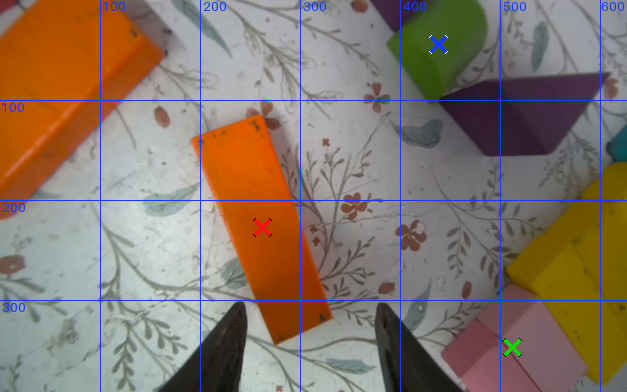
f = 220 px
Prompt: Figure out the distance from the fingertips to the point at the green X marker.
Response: Approximately 11.2cm

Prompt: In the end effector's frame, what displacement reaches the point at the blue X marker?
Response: Right: 5.1cm, up: 9.8cm and forward: 4.3cm

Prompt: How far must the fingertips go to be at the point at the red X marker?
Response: Approximately 4.3cm

